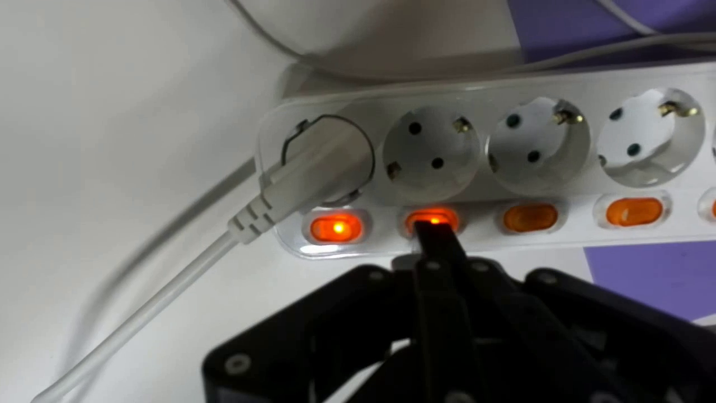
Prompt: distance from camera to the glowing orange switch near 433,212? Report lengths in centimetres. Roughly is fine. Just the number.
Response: 18

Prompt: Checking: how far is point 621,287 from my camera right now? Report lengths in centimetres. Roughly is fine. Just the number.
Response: 23

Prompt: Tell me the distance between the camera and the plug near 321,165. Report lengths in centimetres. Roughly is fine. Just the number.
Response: 15

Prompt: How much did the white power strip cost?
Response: I can't tell the power strip's price from this photo.

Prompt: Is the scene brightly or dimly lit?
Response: Brightly

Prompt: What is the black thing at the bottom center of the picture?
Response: A robot gripper

